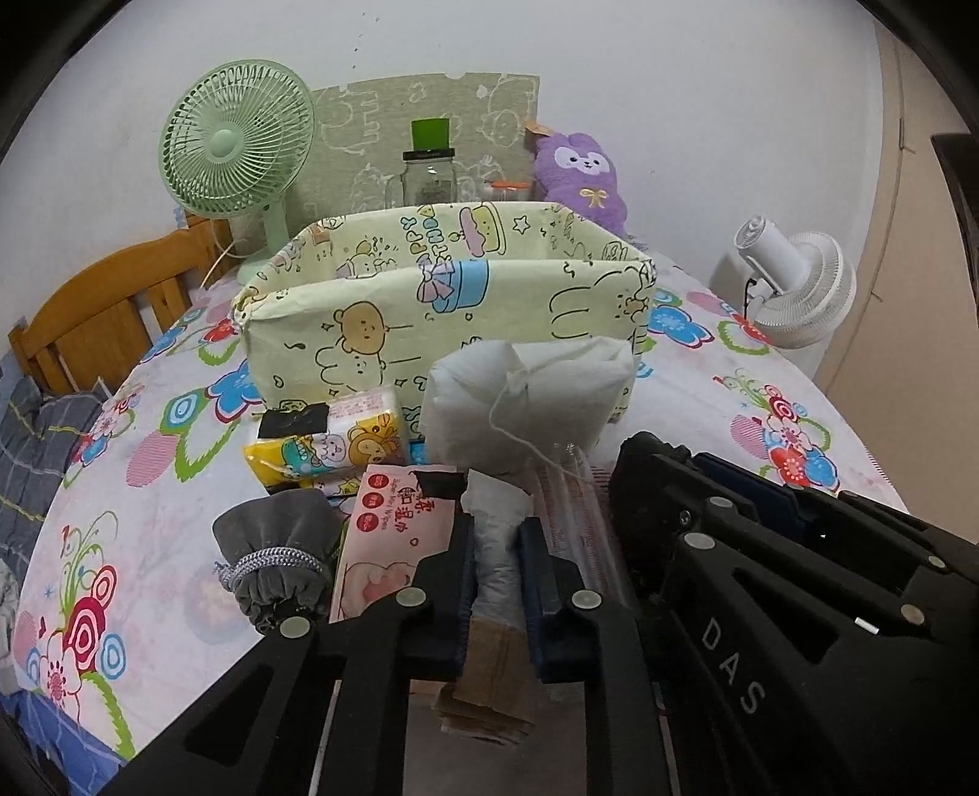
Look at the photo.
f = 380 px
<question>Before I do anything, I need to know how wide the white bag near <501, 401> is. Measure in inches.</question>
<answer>1.7 inches</answer>
